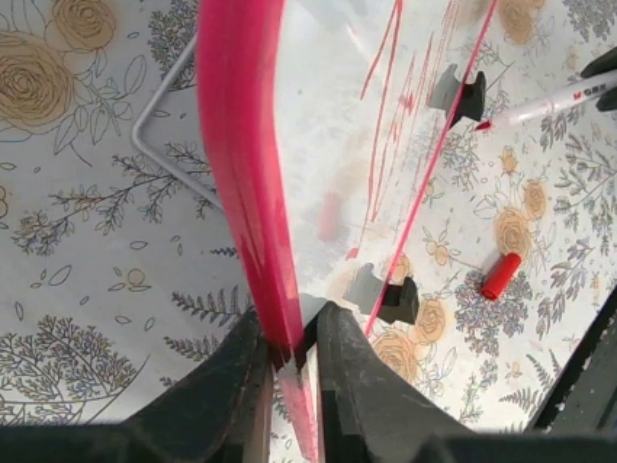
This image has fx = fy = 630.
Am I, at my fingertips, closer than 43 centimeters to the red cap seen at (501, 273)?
yes
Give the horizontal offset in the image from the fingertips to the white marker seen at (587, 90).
12.7 centimeters right
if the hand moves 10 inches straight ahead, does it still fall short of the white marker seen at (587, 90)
no
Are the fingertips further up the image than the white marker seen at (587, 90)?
no
